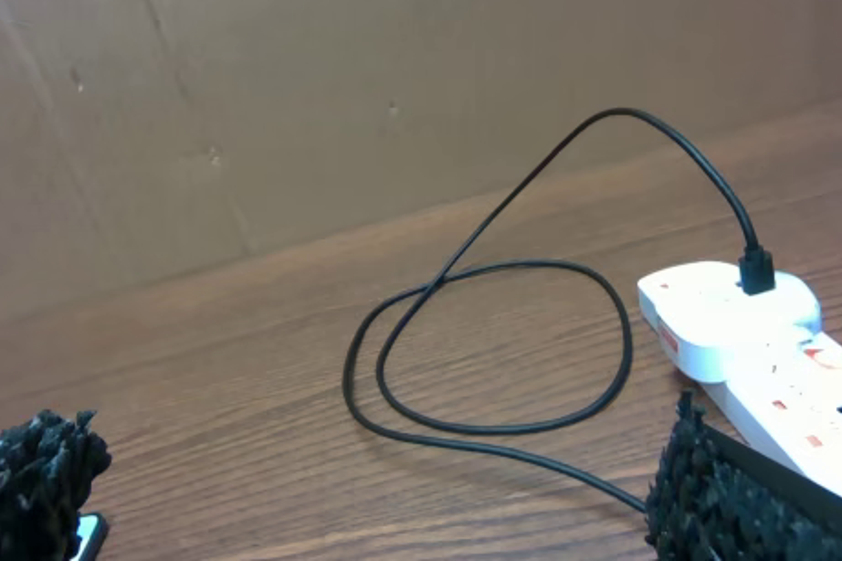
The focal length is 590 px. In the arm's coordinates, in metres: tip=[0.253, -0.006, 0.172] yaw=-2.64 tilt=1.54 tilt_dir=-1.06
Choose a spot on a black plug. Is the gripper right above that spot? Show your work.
Black plug: pixel (755, 262)
Where the gripper would land: below the image
Offset right in the image: about 0.154 m
Offset up in the image: about 0.178 m
Image right, in the arm's axes = (cos(yaw), sin(yaw)) = (cos(-2.64), sin(-2.64)) = (-0.877, -0.481)
Image up, in the arm's axes = (-sin(yaw), cos(yaw)) = (0.481, -0.877)
Move = offset right * image right + offset up * image up = 0.154 * (-0.877, -0.481) + 0.178 * (0.481, -0.877) = (-0.049, -0.230) m
Goal = tip + move = (0.253, -0.006) + (-0.049, -0.230) = (0.204, -0.236) m
Length of the move = sqrt((-0.049)^2 + (-0.230)^2) = 0.235 m
Lined up (within 0.02 m)? 0.235 >= 0.02, so no
